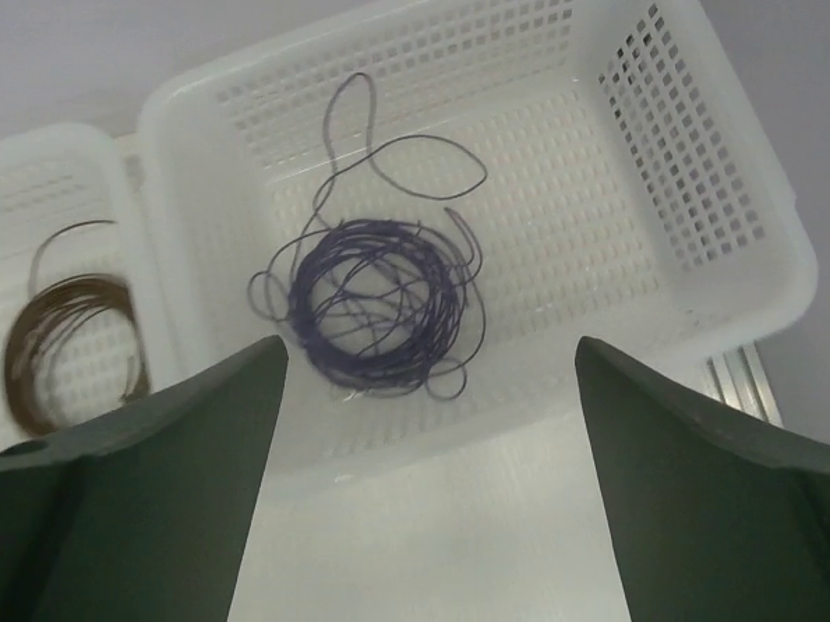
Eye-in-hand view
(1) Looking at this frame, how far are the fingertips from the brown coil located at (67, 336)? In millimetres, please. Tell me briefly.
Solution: roughly 413 mm
